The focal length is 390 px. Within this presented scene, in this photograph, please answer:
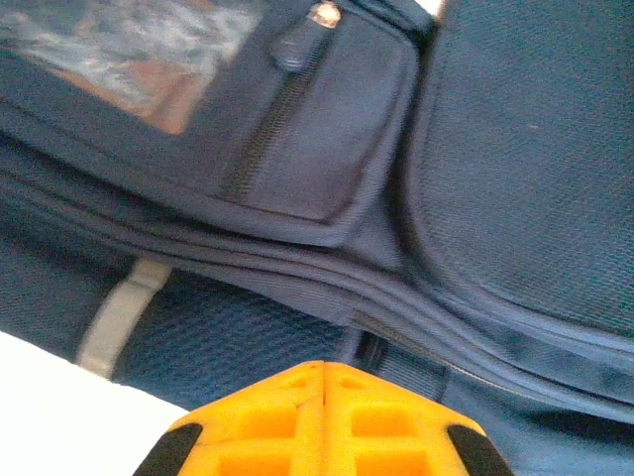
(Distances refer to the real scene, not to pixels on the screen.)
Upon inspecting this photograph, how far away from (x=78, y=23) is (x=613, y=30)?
27.0cm

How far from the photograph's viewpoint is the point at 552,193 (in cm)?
16.8

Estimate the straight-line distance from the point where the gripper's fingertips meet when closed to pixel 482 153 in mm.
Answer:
123

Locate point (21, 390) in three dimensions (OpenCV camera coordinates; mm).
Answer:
(-117, 60, 155)

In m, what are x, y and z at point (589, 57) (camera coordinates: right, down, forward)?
(0.141, -0.094, 0.198)

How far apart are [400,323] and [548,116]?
0.123 meters

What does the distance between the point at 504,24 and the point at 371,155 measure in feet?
0.349

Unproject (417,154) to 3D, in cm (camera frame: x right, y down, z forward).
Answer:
(4.2, -3.5, 15.9)

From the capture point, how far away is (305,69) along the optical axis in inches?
6.45

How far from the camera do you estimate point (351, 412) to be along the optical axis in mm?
69

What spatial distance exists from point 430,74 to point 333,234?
0.293ft

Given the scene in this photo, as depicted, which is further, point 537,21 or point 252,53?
point 537,21

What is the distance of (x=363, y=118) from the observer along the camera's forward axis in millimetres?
163

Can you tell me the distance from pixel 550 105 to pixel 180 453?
20.6cm

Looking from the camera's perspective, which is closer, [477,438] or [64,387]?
[477,438]

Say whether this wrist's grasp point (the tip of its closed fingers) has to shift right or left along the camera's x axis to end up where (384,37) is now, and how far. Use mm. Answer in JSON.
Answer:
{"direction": "right", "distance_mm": 30}

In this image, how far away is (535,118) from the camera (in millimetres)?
179

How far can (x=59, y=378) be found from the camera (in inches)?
6.28

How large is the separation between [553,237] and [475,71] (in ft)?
0.269

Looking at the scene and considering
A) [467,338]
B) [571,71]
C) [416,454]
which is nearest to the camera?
[416,454]

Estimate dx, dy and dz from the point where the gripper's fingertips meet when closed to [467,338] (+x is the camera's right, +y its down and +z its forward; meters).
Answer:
(0.056, 0.003, 0.053)

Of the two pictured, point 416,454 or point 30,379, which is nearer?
point 416,454

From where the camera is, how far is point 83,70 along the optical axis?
17.5cm

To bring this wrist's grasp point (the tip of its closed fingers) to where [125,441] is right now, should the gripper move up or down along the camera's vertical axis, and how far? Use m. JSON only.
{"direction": "down", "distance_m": 0.051}

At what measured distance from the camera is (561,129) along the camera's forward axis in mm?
181

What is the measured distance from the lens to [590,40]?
0.663 ft

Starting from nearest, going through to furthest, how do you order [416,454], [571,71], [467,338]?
[416,454]
[467,338]
[571,71]
